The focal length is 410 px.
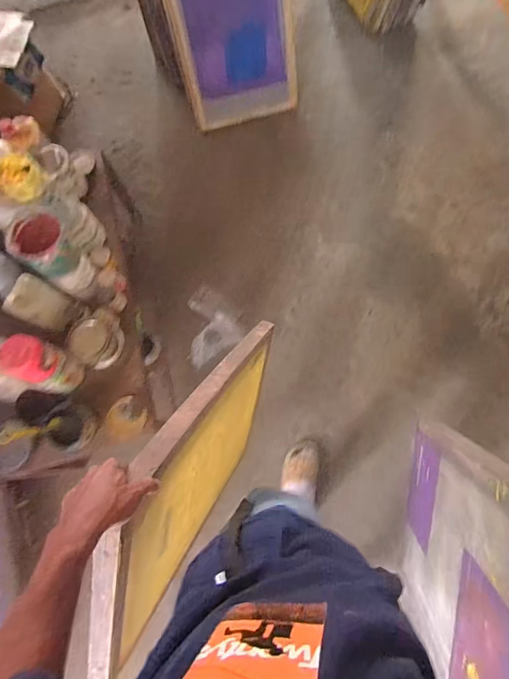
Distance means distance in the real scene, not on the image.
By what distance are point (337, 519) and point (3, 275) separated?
1.237m

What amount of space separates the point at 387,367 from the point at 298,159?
95.1cm

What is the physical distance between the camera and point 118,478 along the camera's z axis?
0.526m

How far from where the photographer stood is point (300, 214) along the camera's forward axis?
5.295 ft

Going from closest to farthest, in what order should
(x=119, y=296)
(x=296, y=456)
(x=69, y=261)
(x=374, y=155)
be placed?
1. (x=69, y=261)
2. (x=119, y=296)
3. (x=296, y=456)
4. (x=374, y=155)

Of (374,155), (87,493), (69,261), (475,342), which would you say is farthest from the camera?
(374,155)

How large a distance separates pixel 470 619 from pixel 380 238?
1225 millimetres

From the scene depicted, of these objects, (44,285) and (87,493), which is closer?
(87,493)

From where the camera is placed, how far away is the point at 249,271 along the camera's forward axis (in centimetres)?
161.1

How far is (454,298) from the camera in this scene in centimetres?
153.4

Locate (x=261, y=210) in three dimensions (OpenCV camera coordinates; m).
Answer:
(0.034, -0.549, 1.689)

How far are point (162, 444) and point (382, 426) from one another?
37.37 inches

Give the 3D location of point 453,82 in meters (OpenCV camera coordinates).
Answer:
(0.868, -1.123, 1.653)

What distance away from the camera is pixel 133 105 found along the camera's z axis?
1848mm

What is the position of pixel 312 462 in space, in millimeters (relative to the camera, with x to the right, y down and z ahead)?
(191, 398, 1340)

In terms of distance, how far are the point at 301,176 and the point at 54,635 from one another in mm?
1635

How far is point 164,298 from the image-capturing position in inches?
61.36

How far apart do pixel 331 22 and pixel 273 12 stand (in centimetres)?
65.9

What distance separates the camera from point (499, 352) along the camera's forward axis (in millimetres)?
1452

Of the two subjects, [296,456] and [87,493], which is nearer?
[87,493]

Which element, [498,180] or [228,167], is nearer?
[498,180]

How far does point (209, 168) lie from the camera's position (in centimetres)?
179.3

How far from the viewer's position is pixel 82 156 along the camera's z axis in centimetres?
131.7
